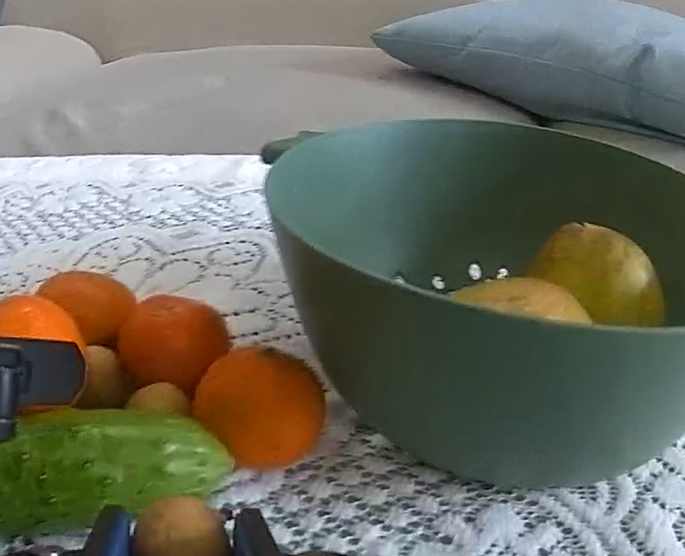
In this image, the depth of the spot at pixel column 414, row 2 is roughly 117.2 centimetres.
The spot at pixel column 162, row 171 has a depth from the camera of 52.1 centimetres.
In camera coordinates, the spot at pixel column 336, row 216 has a depth of 29.9 centimetres.
The camera sees the spot at pixel column 241, row 334 at a depth of 30.4 centimetres.
